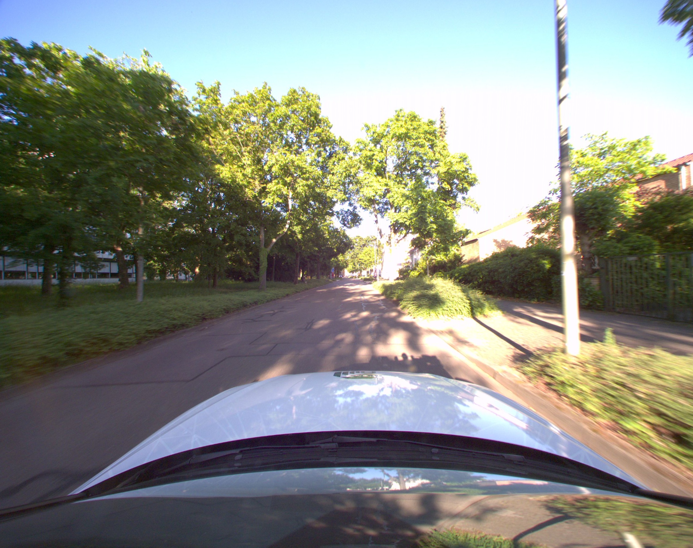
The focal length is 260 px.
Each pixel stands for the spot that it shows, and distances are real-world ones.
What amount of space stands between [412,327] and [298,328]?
3313 mm

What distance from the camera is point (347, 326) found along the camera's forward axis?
783 centimetres

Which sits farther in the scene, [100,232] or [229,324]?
[100,232]

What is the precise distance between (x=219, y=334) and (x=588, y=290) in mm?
11356

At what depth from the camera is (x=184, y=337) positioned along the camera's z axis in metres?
7.01

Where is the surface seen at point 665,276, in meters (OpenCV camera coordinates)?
(7.77, 0.10, 6.41)

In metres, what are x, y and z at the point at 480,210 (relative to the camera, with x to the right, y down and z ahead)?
(10.35, -4.90, 20.76)

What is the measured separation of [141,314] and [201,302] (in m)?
2.96

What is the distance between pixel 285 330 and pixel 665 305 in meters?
11.5

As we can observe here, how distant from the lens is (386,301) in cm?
1523

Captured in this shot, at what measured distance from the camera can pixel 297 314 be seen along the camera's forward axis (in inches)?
410

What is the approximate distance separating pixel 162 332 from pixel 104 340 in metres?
1.78

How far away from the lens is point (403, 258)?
77352mm

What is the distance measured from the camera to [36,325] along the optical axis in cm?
475

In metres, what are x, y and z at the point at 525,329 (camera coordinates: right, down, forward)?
(4.27, 1.37, 6.36)

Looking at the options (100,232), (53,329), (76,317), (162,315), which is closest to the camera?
(53,329)

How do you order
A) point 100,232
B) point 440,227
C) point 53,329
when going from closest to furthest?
point 53,329
point 100,232
point 440,227

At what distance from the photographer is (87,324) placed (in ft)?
17.6

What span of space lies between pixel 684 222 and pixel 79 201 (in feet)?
71.9

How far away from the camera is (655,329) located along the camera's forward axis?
5581 mm

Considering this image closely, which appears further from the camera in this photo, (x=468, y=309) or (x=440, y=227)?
(x=440, y=227)

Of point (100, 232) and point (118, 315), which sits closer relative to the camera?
point (118, 315)

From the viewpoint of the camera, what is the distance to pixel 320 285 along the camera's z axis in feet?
126
